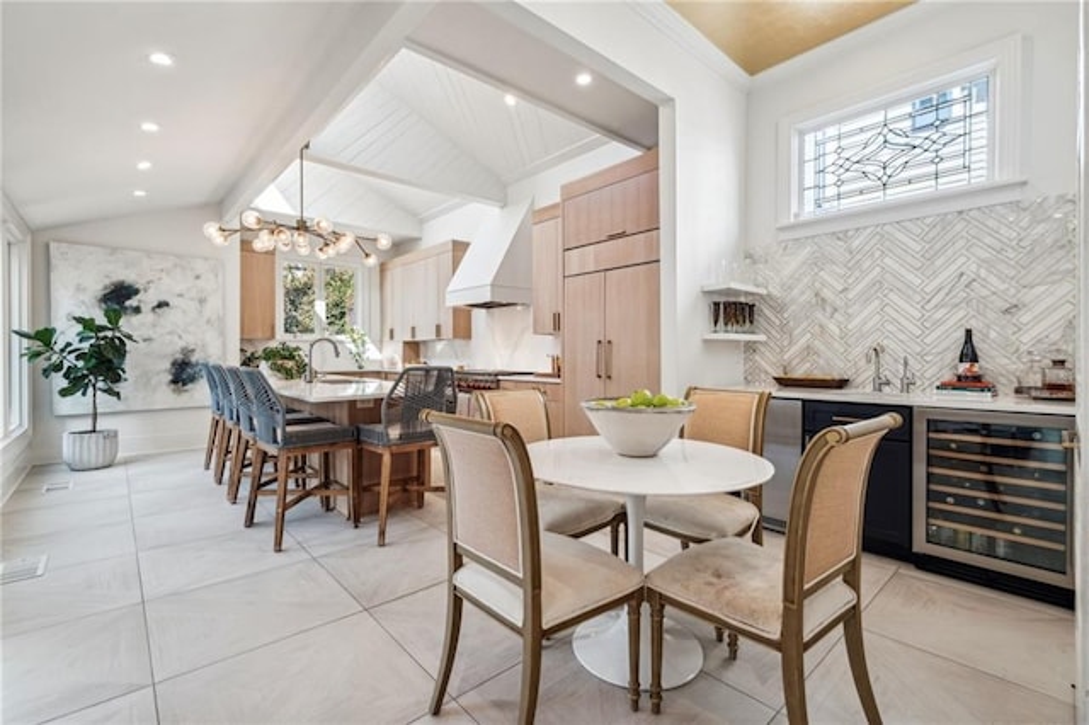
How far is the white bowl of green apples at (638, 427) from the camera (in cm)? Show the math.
Edge pixels: (593, 428), (694, 409)
Actual size ≈ 34.9 cm
Size in the image = √((694 - 593)² + (428 - 409)²) = 103 px
Focal length ≈ 500 px
Distance from the camera = focal length × actual size / size in the image = 500 × 34.9 / 103 = 169.4 cm
